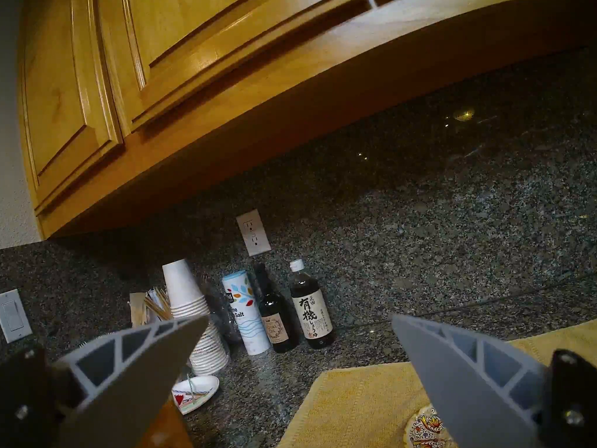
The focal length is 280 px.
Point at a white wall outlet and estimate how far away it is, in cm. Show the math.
Position in the image: (251, 225)
Edge pixels: (246, 213), (260, 253)
Size in pixels = sqrt((260 - 246)^2 + (253 - 213)^2) = 42 px
Real size: about 11.1 cm
Distance = focal length * real size / size in pixels = 280 * 11.1 / 42 = 74.0 cm
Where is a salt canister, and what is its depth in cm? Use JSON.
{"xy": [240, 296], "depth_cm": 70.2}
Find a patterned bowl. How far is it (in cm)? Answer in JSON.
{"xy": [427, 441], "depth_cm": 28.1}
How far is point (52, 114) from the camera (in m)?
0.524
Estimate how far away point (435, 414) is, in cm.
30.9
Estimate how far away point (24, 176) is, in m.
0.609
